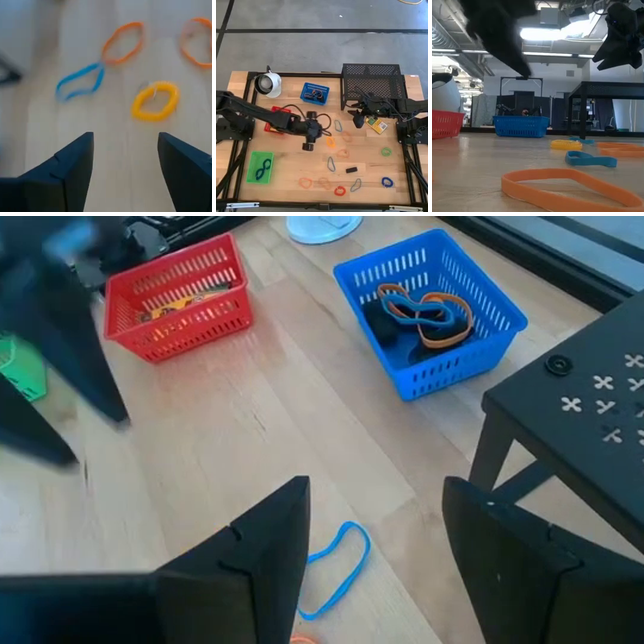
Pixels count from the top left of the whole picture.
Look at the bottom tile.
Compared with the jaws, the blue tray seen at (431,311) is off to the right.
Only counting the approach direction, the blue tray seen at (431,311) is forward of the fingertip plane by 27.1 cm.
